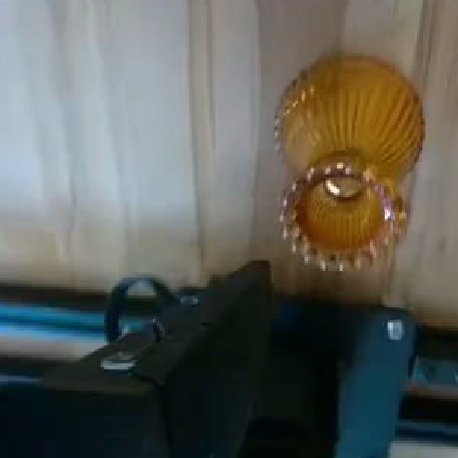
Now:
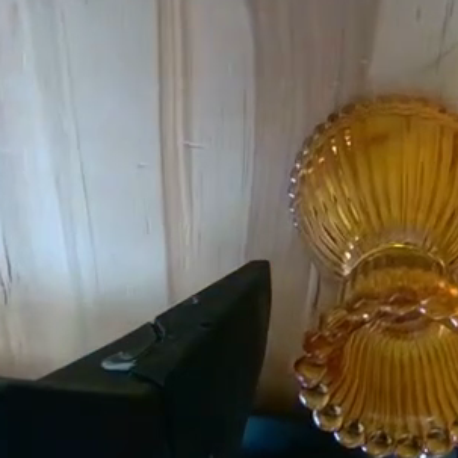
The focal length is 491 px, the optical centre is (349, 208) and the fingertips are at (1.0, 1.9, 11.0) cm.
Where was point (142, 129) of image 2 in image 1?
[177, 87]
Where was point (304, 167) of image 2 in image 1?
[284, 109]
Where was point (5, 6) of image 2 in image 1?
out of view
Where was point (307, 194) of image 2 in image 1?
[287, 128]
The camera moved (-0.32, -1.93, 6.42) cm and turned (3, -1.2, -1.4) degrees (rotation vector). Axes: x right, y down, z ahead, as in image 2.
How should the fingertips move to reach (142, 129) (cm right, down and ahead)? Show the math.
In image 1: (177, 87)
Lens distortion: small
Corrected for the turn = (177, 87) rotated by (-3, 1.2, 1.4) degrees = (193, 111)
Parallax in x = 193 − 142 = 51 px
Pixels from centre = 193 − 349 = -156 px
Depth = (focal length × move right − pixels from centre × move ahead) ÷ parallax = (491 × (-0.32) − (-156) × 6.42) ÷ 51 = (-157.12 − (-1001.52)) ÷ 51 = 844.4 ÷ 51 = 16.6 cm
Right of the camera = (x − centre x) × depth ÷ focal length = (142 − 349) × 16.6 ÷ 491 = -7.0 cm
Down from the camera = (y − centre y) × depth ÷ focal length = (129 − 208) × 16.6 ÷ 491 = -2.7 cm
Offset = (right, down, depth) − fingertips = (-7.0, -2.7, 16.6) − (1.0, 1.9, 11.0) = (-8.0, -4.6, 5.6) cm
Would closing now pinch that exact spot? no
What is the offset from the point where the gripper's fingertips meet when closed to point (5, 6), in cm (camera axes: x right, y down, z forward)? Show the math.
In image 1: out of view, so can't triangulate
Depth by eye ≈ 15.4 cm
Right of the camera ≈ -11.0 cm
Down from the camera ≈ -6.4 cm
Offset = (right, down, depth) − fingertips = (-11.0, -6.4, 15.4) − (1.0, 1.9, 11.0) = (-12.0, -8.3, 4.4) cm
Would closing now pinch that exact spot? no
